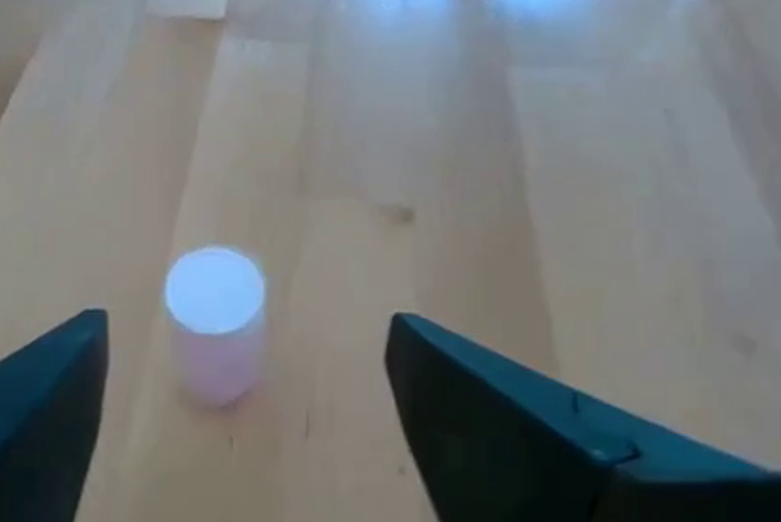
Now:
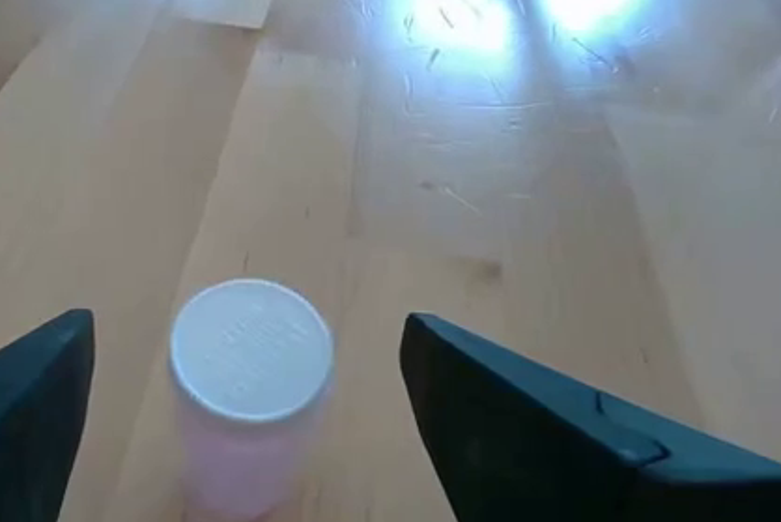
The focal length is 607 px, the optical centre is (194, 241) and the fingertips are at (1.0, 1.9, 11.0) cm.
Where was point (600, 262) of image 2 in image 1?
[489, 201]
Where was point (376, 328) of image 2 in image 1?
[316, 267]
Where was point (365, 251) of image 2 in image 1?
[309, 203]
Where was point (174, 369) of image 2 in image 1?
[169, 313]
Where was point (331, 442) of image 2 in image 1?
[285, 351]
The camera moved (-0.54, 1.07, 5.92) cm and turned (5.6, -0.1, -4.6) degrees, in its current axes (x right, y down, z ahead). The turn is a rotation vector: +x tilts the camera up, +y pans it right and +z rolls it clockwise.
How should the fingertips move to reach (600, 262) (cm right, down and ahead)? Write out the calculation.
Match in image 1: (489, 201)
Lens distortion: small
Corrected for the turn = (489, 201) rotated by (-5.6, 0.1, 4.6) degrees = (490, 284)
Disparity in x = 490 - 600 = -110 px
Pixels from centre = 490 - 194 = 296 px
Depth = (focal length · move right - pixels from centre · move ahead) / disparity = (607 · (-0.54) - 296 · 5.92) / (-110) = (-327.78 - 1752.32) / (-110) = -2080.1 / (-110) = 18.9 cm
Right of the camera ≈ 12.8 cm
Down from the camera ≈ 0.7 cm
Offset = (right, down, depth) - fingertips = (12.8, 0.7, 18.9) - (1.0, 1.9, 11.0) = (11.8, -1.2, 7.9) cm
Is that point where the fingertips would close? no
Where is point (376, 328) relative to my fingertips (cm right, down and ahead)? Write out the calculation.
Match in image 1: (316, 267)
Lens distortion: small
Corrected for the turn = (316, 267) rotated by (-5.6, 0.1, 4.6) degrees = (313, 337)
Disparity in x = 313 - 376 = -63 px
Pixels from centre = 313 - 194 = 119 px
Depth = (focal length · move right - pixels from centre · move ahead) / disparity = (607 · (-0.54) - 119 · 5.92) / (-63) = (-327.78 - 704.48) / (-63) = -1032.26 / (-63) = 16.4 cm
Right of the camera = (x - centre x) · depth / focal length = (376 - 194) · 16.4 / 607 = 4.9 cm
Down from the camera = (y - centre y) · depth / focal length = (328 - 241) · 16.4 / 607 = 2.4 cm
Offset = (right, down, depth) - fingertips = (4.9, 2.4, 16.4) - (1.0, 1.9, 11.0) = (3.9, 0.5, 5.4) cm
Is that point where the fingertips would close? no
